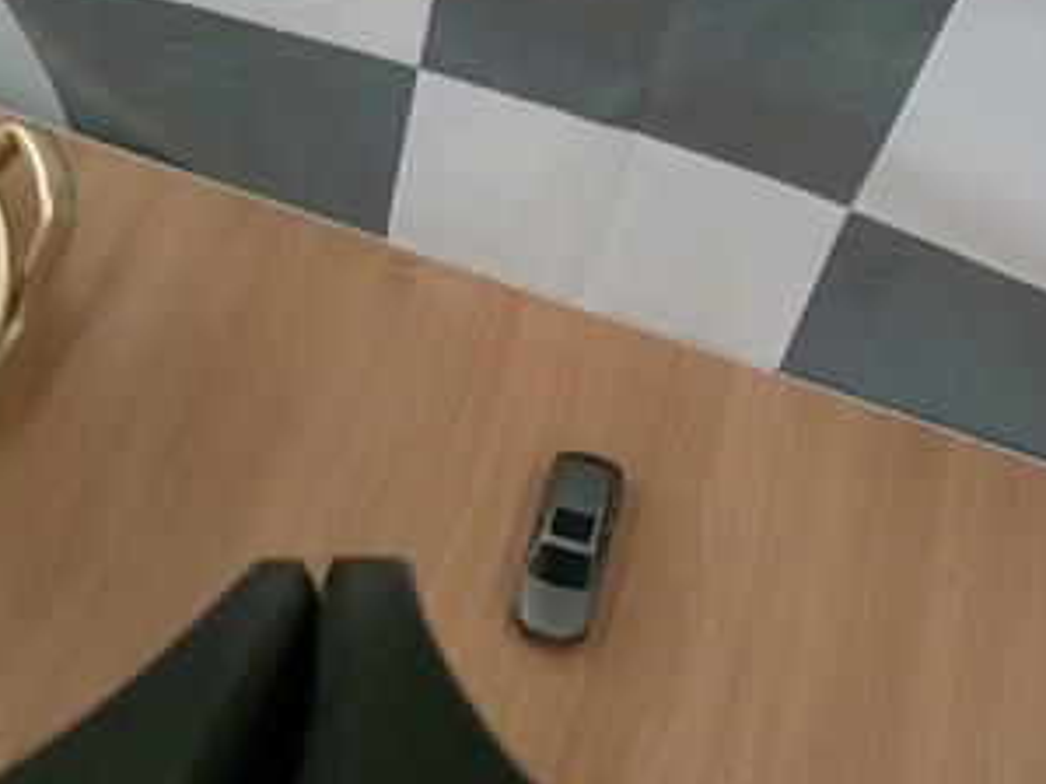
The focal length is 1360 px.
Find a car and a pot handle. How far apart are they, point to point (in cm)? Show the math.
Car: at (578, 516), depth ~ 45.2 cm
Pot handle: at (26, 141), depth ~ 42.7 cm
Gap across the image ~ 21.5 cm
Depth gap = 45.2 - 42.7 = 2.5 cm
Distance = sqrt(gap across the image**2 + depth gap**2) = sqrt(21.5**2 + 2.5**2) = 21.6 cm
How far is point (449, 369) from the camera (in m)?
0.50
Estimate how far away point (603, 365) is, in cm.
50.8
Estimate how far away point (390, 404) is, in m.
0.49
